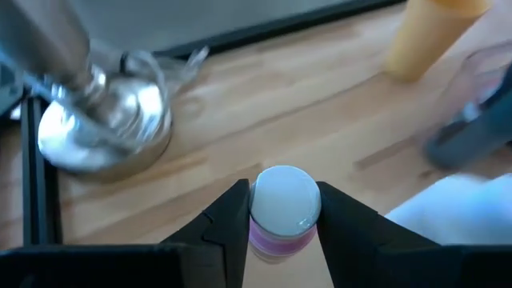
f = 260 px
Before I do anything, I need to know how wide the white-capped pink bottle at (x=281, y=214) is. In centimeters, please.
Answer: 2.4 cm
Estimate how far from the lens the white-capped pink bottle at (x=281, y=214) is. In centimeters, please.
Answer: 9.0 cm
